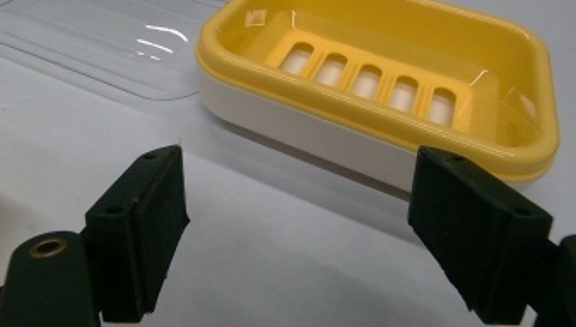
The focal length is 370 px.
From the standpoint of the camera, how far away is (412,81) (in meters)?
0.180

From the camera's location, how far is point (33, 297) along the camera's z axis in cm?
5.1

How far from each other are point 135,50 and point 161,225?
135 mm

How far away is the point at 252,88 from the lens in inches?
5.07

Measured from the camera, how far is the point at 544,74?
14.6 centimetres

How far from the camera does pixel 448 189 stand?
8.5 centimetres

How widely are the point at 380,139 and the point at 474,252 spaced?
5.2cm

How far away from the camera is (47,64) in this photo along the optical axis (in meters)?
0.167

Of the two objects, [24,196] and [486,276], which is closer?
[486,276]

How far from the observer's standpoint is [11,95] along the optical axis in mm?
153

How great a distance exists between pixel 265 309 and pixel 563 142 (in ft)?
0.527

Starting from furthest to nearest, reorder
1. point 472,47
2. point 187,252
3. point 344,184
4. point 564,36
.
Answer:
point 564,36 > point 472,47 > point 344,184 > point 187,252

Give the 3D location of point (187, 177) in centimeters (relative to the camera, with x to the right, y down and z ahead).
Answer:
(-3.8, 0.5, 13.8)

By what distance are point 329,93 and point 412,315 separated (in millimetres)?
75

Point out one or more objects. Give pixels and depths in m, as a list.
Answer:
- yellow soap dish (383,81): 0.177 m

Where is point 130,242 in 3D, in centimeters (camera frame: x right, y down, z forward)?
(-2.8, 1.4, 6.5)

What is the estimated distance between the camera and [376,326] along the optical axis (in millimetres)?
115

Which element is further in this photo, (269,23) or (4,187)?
(269,23)
